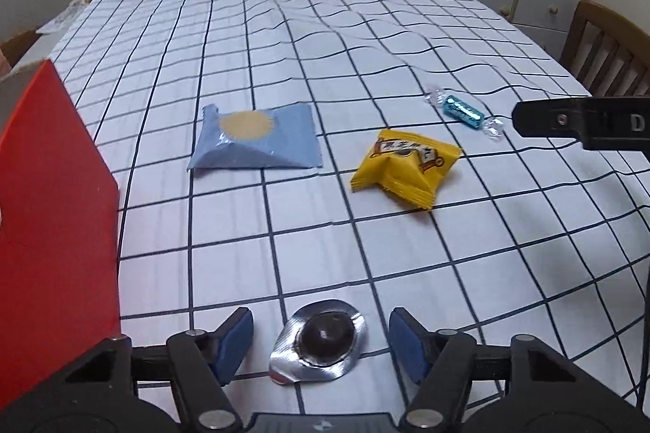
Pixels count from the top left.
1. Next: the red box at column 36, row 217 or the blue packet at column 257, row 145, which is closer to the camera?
the red box
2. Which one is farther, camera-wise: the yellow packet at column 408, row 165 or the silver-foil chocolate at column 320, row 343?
the yellow packet
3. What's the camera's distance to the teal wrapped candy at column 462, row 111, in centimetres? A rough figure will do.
25 cm
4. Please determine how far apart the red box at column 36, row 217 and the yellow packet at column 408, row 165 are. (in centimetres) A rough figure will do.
19 cm
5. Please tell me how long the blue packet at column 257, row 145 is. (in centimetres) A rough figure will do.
8 cm
